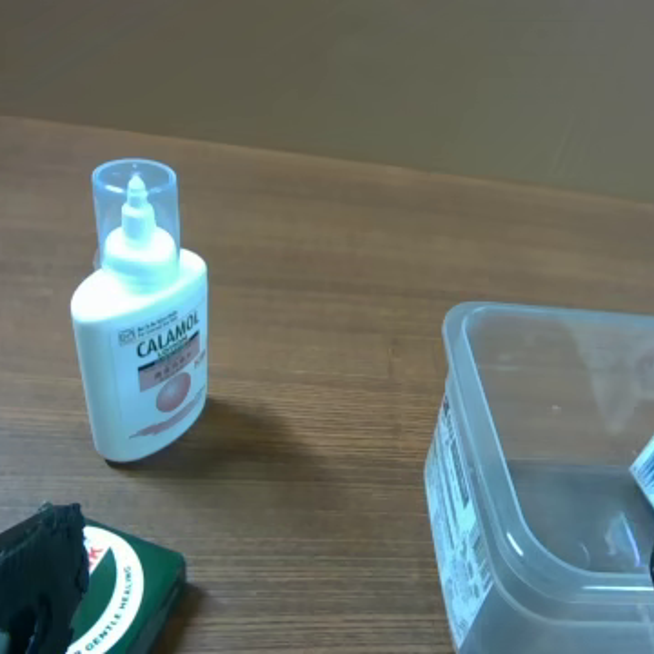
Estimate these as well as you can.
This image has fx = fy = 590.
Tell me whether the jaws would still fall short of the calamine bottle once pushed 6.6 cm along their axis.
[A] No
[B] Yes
B
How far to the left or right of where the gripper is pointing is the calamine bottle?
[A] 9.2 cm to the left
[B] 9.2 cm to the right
A
